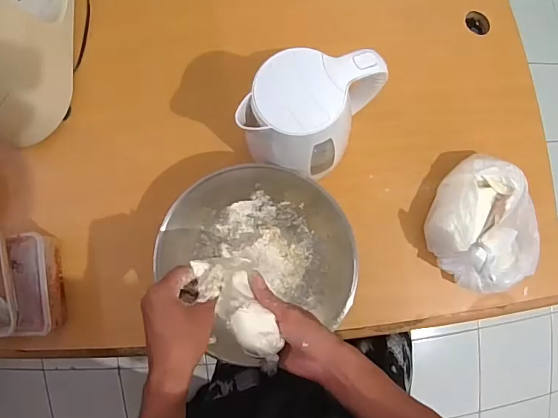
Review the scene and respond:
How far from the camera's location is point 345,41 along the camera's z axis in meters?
0.72

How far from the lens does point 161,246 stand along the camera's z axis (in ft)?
1.96

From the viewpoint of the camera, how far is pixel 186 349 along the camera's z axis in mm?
419

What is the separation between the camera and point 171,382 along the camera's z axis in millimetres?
399

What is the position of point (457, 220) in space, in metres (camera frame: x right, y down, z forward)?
(0.257, 0.015, 0.623)

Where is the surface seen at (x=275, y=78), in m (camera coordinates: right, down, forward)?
(-0.002, -0.146, 0.501)

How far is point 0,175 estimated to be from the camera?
0.71 m

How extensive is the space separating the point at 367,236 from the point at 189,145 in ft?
1.02

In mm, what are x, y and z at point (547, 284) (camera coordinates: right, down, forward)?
(460, 121, 676)

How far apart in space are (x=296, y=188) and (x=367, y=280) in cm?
18.8

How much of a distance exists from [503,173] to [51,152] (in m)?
0.72

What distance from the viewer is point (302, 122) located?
49.9cm

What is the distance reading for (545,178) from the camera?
0.69 meters

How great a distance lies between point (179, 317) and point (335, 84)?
0.30m

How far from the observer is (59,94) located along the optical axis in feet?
2.19

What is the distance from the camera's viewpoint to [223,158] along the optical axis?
72.2cm
